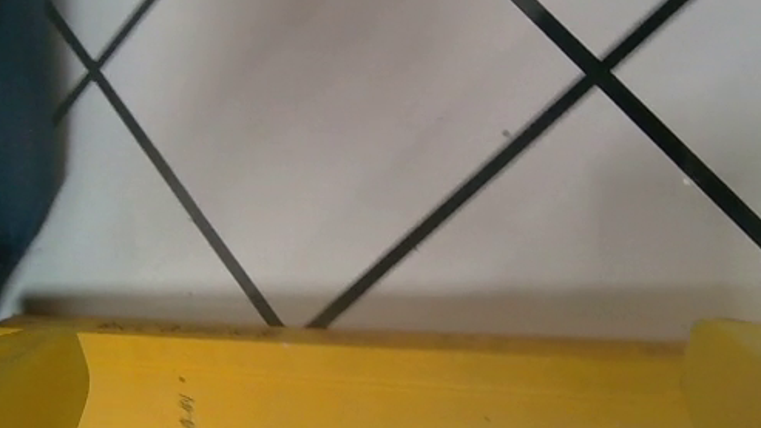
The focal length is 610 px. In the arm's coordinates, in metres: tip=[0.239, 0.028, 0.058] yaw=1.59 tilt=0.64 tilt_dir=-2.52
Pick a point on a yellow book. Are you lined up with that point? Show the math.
Yellow book: pixel (385, 417)
Spot straight below the gripper: (466, 290)
Error right in the picture: about -0.016 m
Error up in the picture: about -0.027 m
Picture right, in the arm's axes = (cos(yaw), sin(yaw)) = (cos(1.59), sin(1.59)) = (-0.019, 1.000)
Picture up, in the arm's axes = (-sin(yaw), cos(yaw)) = (-1.000, -0.019)
Move = error right * picture right + error up * picture up = -0.016 * (-0.019, 1.000) + (-0.027) * (-1.000, -0.019) = (0.027, -0.015) m
Goal = tip + move = (0.239, 0.028) + (0.027, -0.015) = (0.266, 0.013) m
Distance to move = sqrt(0.027^2 + (-0.015)^2) = 0.031 m
Lined up (within 0.02 m)? 0.031 >= 0.02, so no
